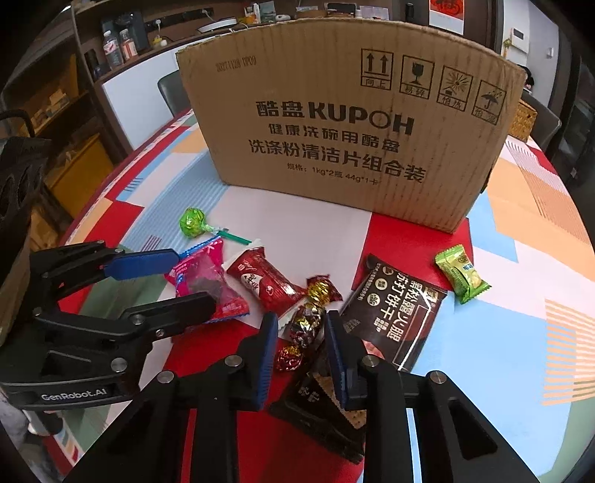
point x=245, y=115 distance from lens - 13.8 centimeters
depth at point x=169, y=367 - 12.9 centimeters
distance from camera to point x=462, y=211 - 13.6 centimeters
